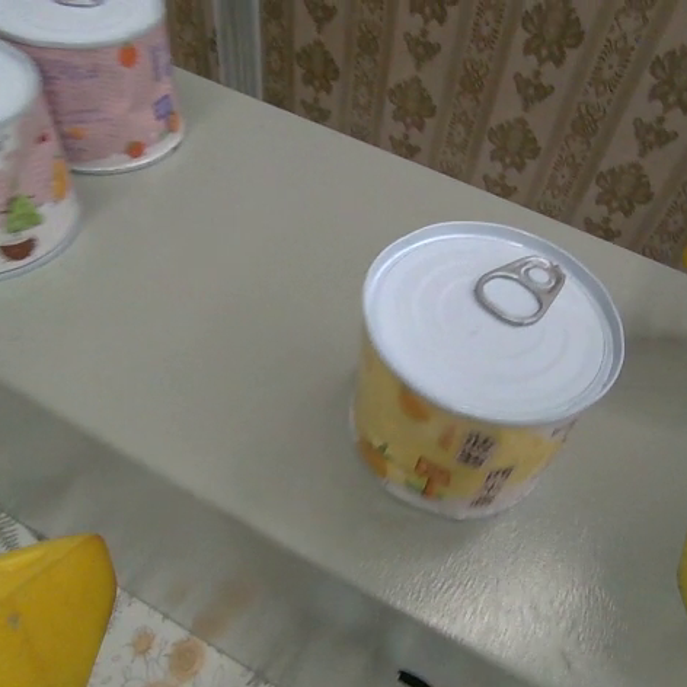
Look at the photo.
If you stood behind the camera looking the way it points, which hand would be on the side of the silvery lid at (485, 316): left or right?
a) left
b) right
b
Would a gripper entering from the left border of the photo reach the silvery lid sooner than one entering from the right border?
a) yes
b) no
b
